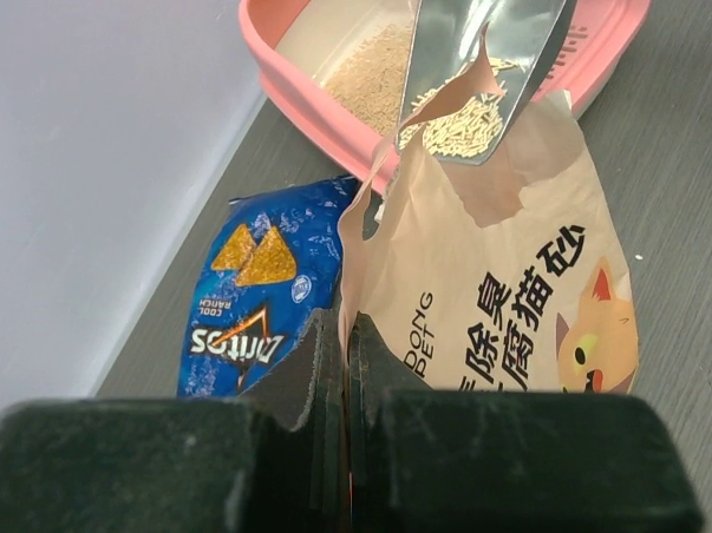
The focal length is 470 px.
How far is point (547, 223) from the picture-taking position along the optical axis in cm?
22.6

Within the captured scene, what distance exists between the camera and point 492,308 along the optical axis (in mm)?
206

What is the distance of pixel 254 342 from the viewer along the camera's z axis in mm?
494

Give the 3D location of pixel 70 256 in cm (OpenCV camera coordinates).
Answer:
(-35.5, -1.2, 56.8)

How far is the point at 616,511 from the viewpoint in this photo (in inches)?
1.17

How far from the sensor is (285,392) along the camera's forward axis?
8.2 cm

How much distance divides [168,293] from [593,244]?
534mm

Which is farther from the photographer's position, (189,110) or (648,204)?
(189,110)

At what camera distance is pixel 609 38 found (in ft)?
1.12

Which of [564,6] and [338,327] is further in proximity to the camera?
[564,6]

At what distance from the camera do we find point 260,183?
1.986 feet

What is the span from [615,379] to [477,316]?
0.15 meters

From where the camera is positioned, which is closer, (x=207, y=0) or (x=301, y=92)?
(x=301, y=92)

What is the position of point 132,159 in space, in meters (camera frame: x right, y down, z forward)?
(-0.283, -0.136, 0.583)

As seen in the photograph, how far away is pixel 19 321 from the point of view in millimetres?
550

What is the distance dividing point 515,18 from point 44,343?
63.4 cm

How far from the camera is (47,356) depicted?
0.59m

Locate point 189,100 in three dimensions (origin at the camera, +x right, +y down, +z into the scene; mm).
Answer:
(-222, -221, 612)

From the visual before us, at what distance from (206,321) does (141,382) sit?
0.522 ft

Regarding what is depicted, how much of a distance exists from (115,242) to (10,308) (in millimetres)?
139

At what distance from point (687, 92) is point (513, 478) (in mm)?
483

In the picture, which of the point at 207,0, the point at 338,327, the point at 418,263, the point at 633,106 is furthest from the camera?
the point at 207,0

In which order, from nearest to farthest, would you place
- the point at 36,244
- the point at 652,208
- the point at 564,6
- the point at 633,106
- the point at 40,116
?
the point at 564,6 < the point at 652,208 < the point at 633,106 < the point at 40,116 < the point at 36,244
